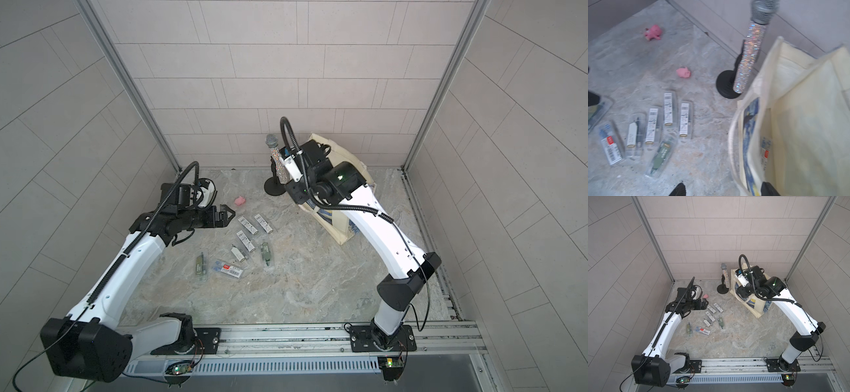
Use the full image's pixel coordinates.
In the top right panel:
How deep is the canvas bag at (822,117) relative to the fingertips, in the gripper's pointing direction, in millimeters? 189 mm
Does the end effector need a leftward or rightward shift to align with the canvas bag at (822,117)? Right
